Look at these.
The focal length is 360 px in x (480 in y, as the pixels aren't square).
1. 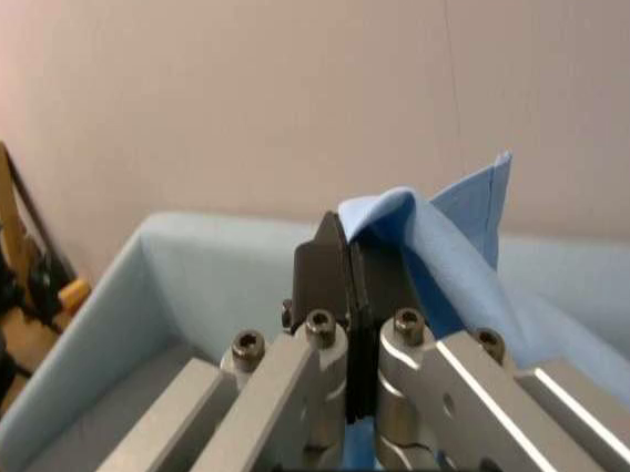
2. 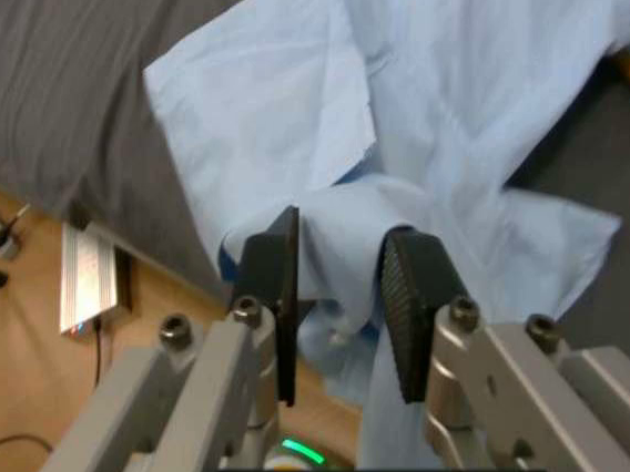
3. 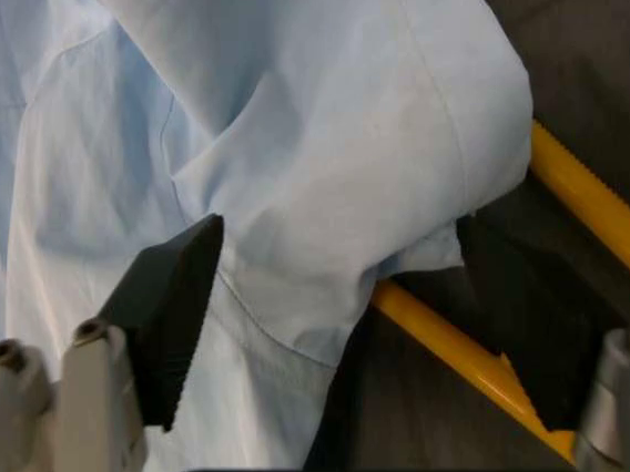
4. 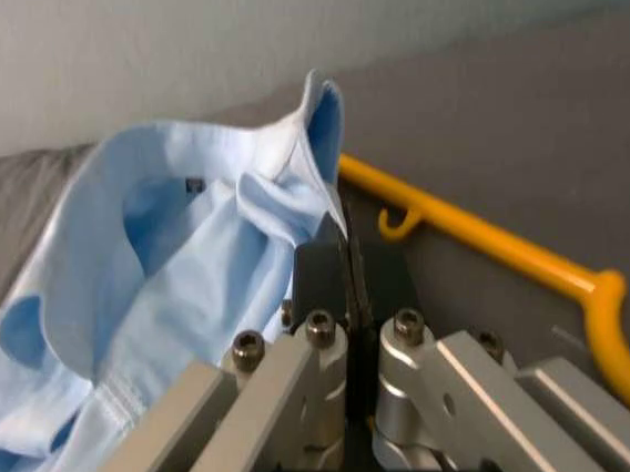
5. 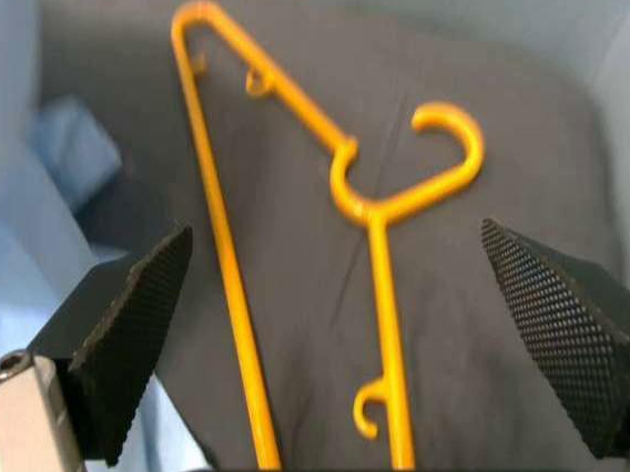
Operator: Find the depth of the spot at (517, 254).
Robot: Roughly 4.1 inches.
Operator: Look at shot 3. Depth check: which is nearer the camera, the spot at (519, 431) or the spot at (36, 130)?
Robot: The spot at (519, 431).
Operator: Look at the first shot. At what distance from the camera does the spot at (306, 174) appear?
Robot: Roughly 34.2 inches.
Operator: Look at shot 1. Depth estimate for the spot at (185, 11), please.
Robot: Roughly 36.4 inches.
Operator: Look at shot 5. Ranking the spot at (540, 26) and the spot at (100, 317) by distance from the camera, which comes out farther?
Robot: The spot at (540, 26).
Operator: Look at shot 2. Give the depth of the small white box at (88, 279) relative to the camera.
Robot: Roughly 40.9 inches.
